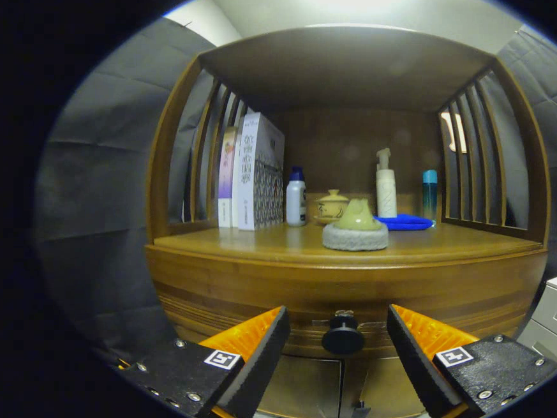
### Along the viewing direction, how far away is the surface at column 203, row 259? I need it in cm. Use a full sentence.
The surface at column 203, row 259 is at a depth of 21.8 centimeters.

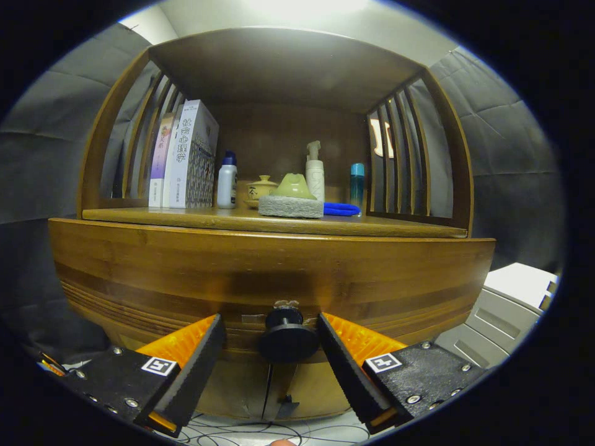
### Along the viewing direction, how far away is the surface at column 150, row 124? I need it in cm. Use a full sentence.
The surface at column 150, row 124 is at a depth of 27.0 centimeters.

